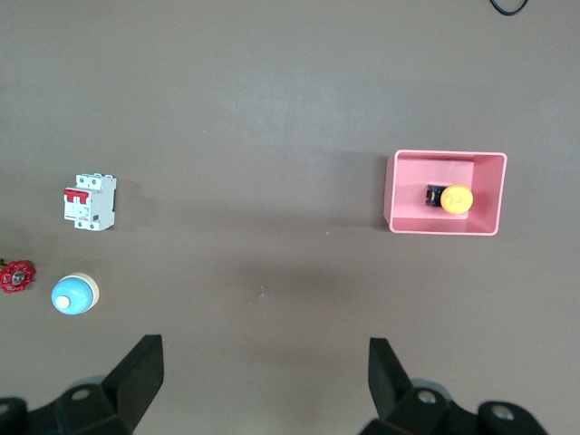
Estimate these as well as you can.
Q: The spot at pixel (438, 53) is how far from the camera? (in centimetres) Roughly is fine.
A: It's about 49 centimetres away.
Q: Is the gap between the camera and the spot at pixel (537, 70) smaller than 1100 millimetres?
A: Yes.
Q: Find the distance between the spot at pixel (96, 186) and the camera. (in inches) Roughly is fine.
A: It's roughly 19 inches from the lens.
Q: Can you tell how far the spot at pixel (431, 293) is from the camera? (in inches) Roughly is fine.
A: Roughly 22 inches.
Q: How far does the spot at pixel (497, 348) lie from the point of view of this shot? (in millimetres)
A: Looks like 565 millimetres.
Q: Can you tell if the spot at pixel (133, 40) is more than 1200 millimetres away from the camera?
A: No.
